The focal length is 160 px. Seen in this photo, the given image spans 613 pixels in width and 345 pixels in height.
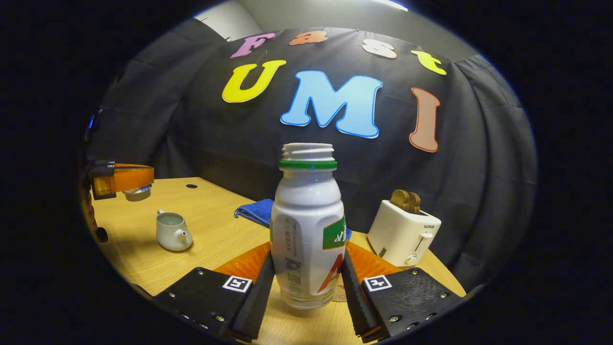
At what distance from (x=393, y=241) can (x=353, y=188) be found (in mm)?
249

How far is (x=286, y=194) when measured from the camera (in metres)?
0.087

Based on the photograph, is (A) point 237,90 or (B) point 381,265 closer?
(B) point 381,265

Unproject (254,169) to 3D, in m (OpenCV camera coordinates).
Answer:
(-0.208, -0.029, 0.570)

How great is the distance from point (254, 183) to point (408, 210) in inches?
21.23

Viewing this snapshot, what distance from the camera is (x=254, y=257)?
0.097m

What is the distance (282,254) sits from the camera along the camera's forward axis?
9.1 centimetres

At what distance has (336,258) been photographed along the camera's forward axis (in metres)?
0.090

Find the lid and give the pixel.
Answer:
[137, 193]

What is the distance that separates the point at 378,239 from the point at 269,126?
22.32 inches

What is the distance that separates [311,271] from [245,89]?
2.512 feet

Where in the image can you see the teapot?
[173,232]

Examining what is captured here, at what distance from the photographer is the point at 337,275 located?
98 mm

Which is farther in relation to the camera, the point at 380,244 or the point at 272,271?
the point at 380,244

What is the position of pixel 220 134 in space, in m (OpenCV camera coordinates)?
(-0.402, -0.216, 0.593)

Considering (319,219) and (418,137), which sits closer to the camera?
(319,219)

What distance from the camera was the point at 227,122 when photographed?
0.576 metres

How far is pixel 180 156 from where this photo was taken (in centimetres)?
59.4

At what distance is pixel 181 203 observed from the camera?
1.231 ft
